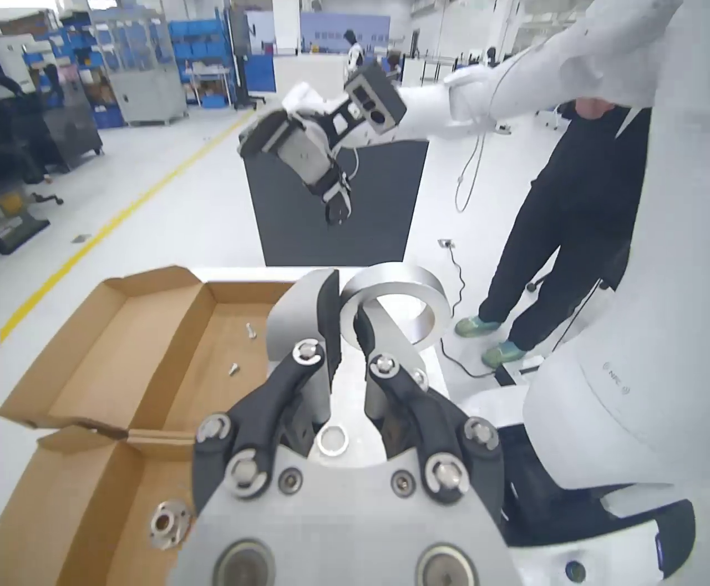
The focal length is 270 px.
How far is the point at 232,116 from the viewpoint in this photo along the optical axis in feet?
16.572

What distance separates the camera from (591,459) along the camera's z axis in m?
0.302

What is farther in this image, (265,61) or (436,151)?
(265,61)

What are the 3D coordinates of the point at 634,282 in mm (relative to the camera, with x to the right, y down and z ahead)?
(303, -14, 257)

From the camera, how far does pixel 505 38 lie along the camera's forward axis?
506.2cm

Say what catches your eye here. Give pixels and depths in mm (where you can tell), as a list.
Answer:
- big metal ring [405,279]
- flanged hub [165,522]: 322 mm

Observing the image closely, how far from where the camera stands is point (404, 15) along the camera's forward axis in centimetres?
506.3

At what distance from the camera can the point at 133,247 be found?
1.911 metres

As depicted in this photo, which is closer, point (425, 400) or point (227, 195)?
point (425, 400)

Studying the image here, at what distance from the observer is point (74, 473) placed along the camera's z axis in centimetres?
33.8

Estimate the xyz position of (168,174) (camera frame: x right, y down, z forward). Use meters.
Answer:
(-2.028, -1.391, 2.938)

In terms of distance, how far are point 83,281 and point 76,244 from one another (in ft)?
1.840

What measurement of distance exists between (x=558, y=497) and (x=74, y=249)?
3.036 m

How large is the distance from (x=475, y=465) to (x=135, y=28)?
6.358 metres

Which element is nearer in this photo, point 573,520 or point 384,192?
point 573,520

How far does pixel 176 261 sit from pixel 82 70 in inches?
205.84

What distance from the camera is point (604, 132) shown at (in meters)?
0.652

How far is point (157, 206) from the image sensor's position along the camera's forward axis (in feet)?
7.840
